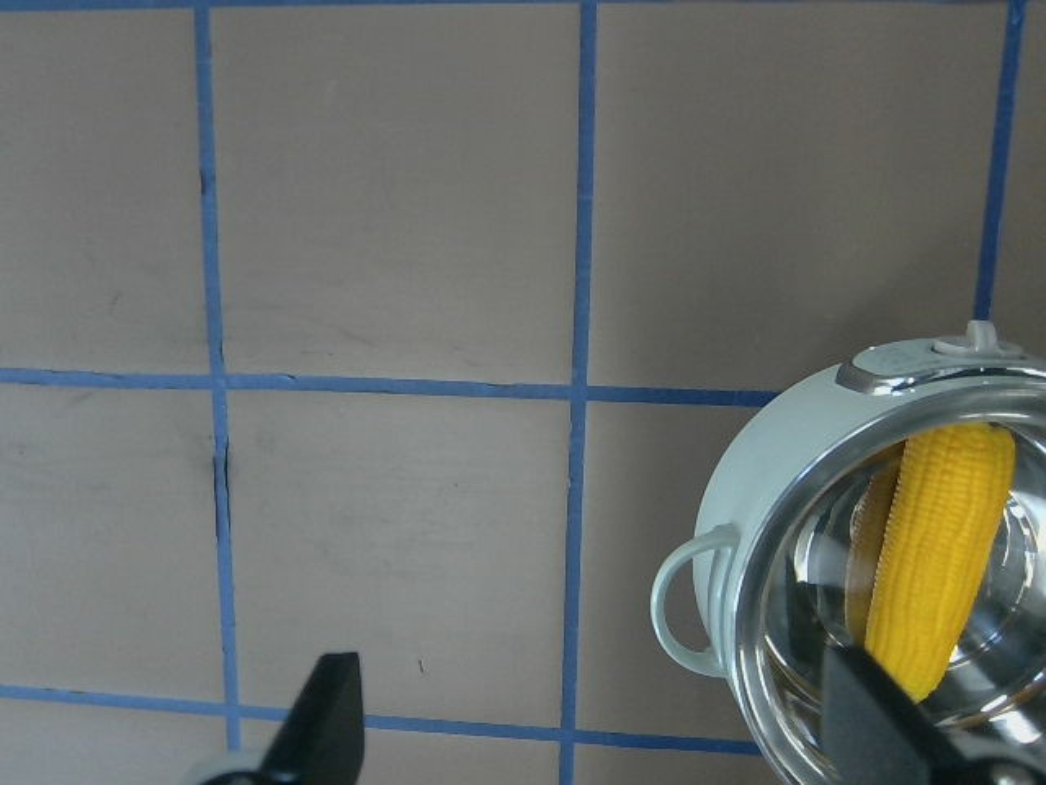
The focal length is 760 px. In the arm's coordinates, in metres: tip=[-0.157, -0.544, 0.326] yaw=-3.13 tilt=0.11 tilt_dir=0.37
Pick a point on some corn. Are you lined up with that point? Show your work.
Corn: pixel (956, 466)
Where the gripper would land: (599, 410)
Offset right in the picture ≈ 0.180 m
Offset up in the picture ≈ -0.012 m
Picture right, in the arm's axes = (cos(yaw), sin(yaw)) = (cos(-3.13), sin(-3.13)) = (-1.000, -0.012)
Picture up, in the arm's axes = (-sin(yaw), cos(yaw)) = (0.012, -1.000)
Move = offset right · picture right + offset up · picture up = 0.180 · (-1.000, -0.012) + (-0.012) · (0.012, -1.000) = (-0.180, 0.010) m
Target = tip + move = (-0.157, -0.544) + (-0.180, 0.010) = (-0.337, -0.534) m
Distance to move = √((-0.180)² + 0.010²) = 0.180 m
Lined up (within 0.02 m)? 0.180 ≥ 0.02, so no
